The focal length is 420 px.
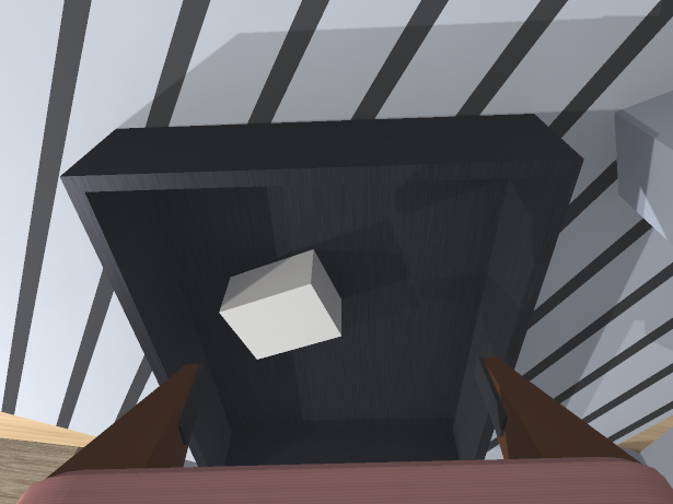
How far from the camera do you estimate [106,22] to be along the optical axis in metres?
0.137

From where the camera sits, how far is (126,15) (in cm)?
13.6

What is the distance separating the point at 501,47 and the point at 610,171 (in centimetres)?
6.9

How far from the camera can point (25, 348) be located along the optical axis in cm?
23.1

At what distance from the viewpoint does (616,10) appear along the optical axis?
0.133 metres

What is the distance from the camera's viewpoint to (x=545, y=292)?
20.4 centimetres

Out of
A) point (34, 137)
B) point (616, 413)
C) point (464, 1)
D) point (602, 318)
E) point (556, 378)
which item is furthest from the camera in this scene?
point (616, 413)

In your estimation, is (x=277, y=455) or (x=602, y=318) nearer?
(x=602, y=318)

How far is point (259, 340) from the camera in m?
0.187

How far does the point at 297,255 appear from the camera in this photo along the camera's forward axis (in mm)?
188

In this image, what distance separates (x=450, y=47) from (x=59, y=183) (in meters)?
0.157

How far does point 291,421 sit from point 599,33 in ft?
0.811

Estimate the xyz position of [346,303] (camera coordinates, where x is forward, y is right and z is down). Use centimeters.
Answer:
(20.5, 0.5, 2.5)

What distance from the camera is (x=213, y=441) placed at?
23.9 cm

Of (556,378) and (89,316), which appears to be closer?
(89,316)

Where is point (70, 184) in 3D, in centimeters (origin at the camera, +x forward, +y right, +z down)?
(12.8, -8.0, -2.0)

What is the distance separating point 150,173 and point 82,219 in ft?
0.099
